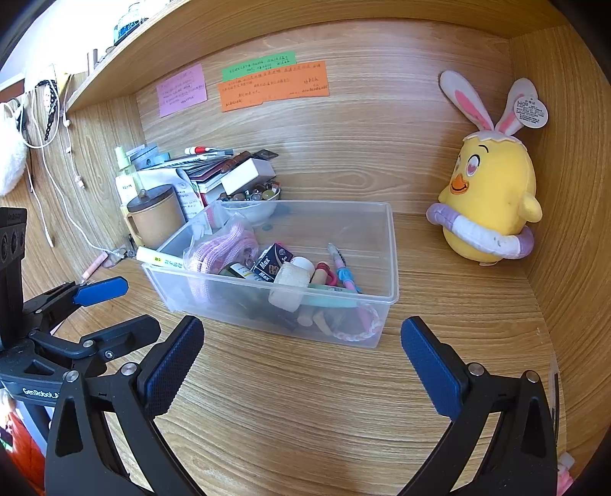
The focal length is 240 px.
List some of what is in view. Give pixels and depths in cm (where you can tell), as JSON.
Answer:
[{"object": "bagged pink cord", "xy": [222, 248]}, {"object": "clear plastic bin", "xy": [390, 248]}, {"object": "yellow bunny-eared plush", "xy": [493, 198], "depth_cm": 19.3}, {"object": "brown lidded mug", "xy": [157, 218], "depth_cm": 32.1}, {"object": "tape roll", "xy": [292, 284]}]

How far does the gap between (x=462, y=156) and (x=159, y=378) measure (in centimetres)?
35.8

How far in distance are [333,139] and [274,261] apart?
0.803 ft

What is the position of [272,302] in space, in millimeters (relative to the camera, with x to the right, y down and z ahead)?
(-24, 42, 193)

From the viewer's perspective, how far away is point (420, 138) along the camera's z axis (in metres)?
0.313

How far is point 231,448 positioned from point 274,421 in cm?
4.5

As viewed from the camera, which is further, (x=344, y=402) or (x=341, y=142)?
(x=341, y=142)

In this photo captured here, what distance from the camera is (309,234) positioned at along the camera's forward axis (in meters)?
0.333

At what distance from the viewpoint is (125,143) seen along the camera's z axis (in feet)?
1.335

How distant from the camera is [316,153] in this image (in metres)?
0.387

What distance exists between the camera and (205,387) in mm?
183

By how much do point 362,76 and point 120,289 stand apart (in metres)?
0.424

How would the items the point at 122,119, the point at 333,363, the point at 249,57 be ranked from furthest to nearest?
1. the point at 122,119
2. the point at 249,57
3. the point at 333,363

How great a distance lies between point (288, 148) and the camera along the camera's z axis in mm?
398

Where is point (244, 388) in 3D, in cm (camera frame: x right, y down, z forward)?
(-5.1, 12.2, 18.2)

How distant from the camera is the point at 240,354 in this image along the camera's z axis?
0.214 m

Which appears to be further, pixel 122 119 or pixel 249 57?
pixel 122 119

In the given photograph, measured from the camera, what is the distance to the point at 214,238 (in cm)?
26.0
